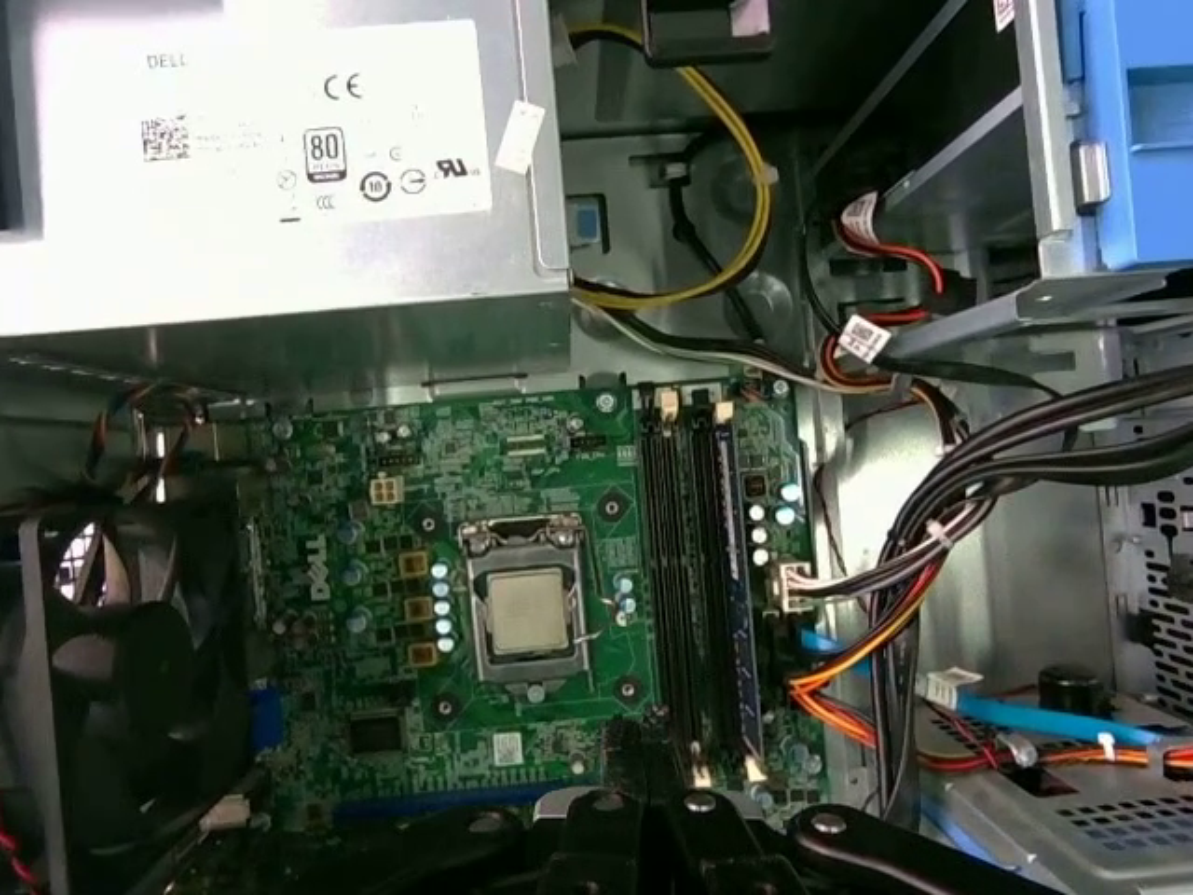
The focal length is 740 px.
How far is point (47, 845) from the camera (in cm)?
15.4
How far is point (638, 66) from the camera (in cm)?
25.1
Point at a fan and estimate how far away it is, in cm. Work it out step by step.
Pixel: (142, 634)
Opposite edges: (136, 508), (159, 840)
Size in pixels = √((159 - 136)² + (840 - 508)²) = 333 px
Actual size ≈ 8.8 cm
Depth = focal length · actual size / size in pixels = 740 · 8.8 / 333 = 19.6 cm
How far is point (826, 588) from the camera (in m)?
0.266
